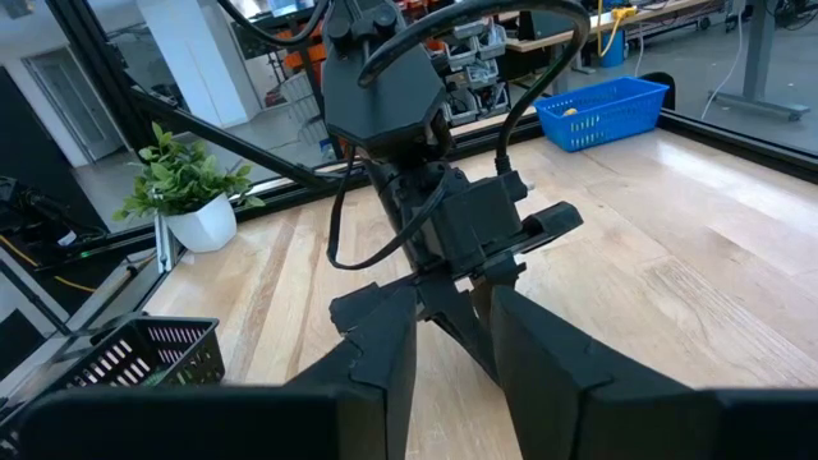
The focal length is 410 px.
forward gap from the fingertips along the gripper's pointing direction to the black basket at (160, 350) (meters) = 0.221
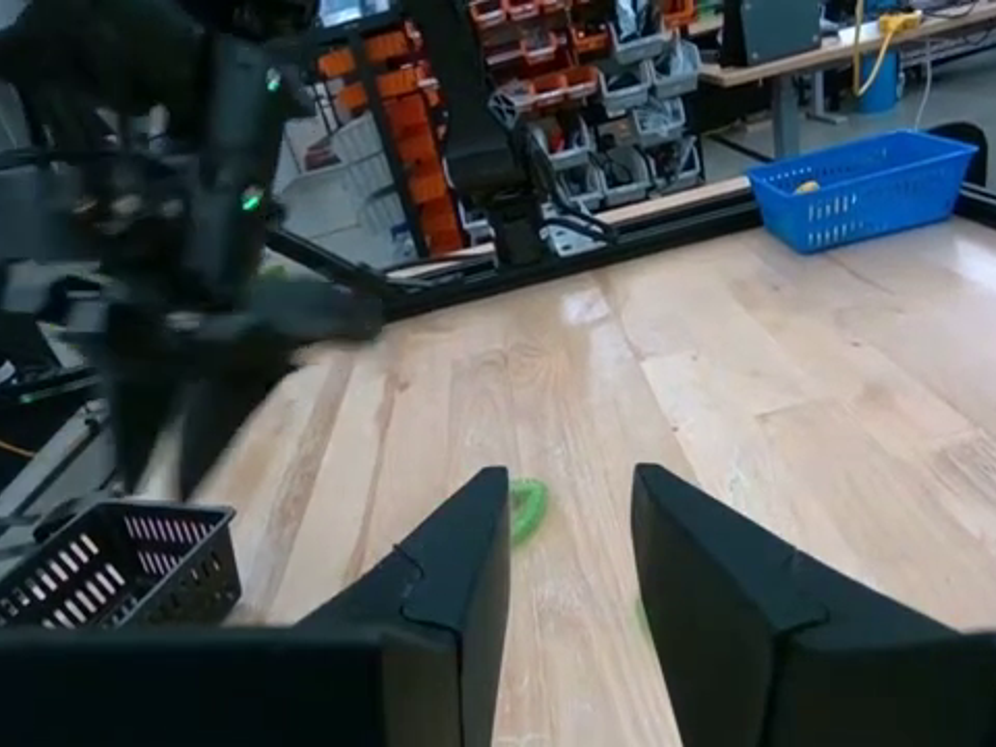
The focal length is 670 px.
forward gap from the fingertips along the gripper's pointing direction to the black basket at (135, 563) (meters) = 0.235
